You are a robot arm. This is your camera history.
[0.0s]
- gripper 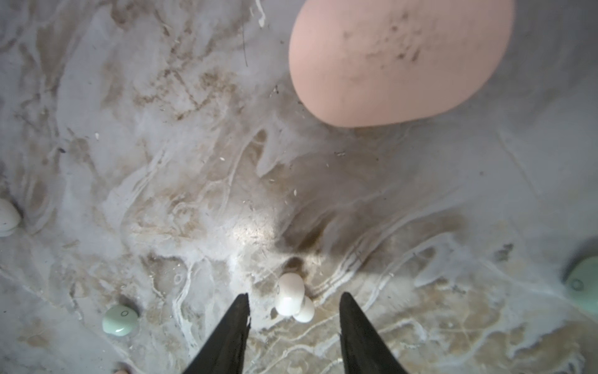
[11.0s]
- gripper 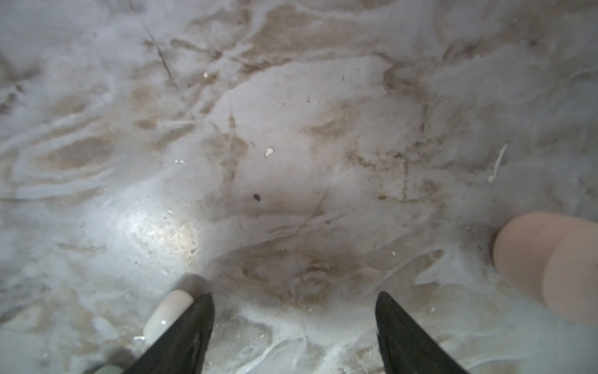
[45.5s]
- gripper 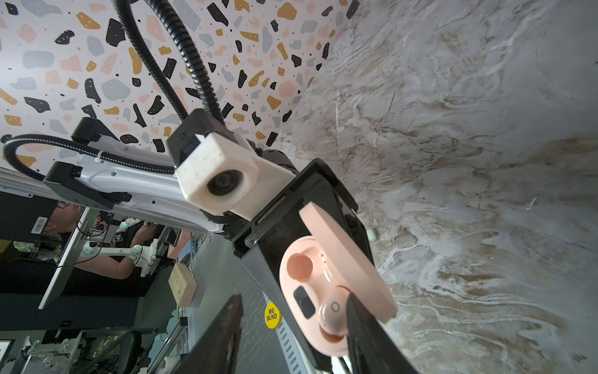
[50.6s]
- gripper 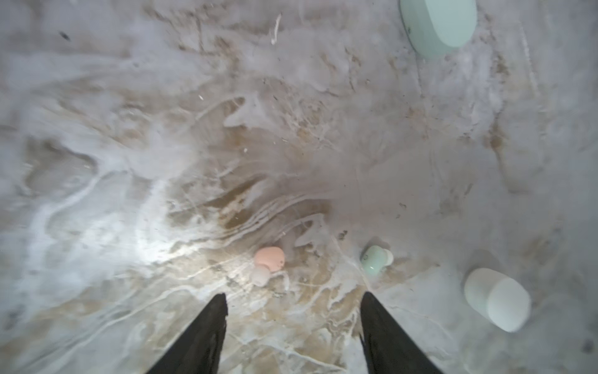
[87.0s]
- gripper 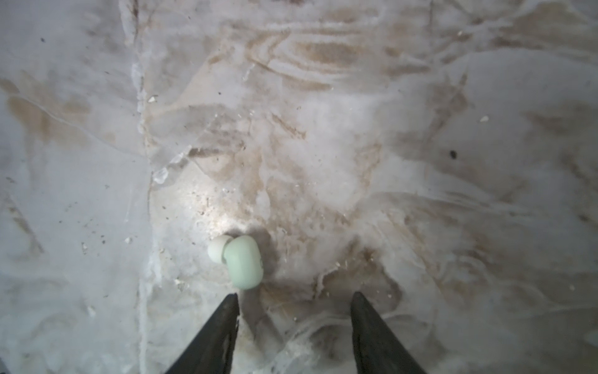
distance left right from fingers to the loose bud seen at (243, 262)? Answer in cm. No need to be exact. Left: 2 cm
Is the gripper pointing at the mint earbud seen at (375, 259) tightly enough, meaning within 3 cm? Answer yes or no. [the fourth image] No
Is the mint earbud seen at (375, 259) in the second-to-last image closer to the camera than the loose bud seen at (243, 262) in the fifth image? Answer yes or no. No
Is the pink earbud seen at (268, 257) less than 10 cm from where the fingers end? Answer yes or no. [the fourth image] Yes
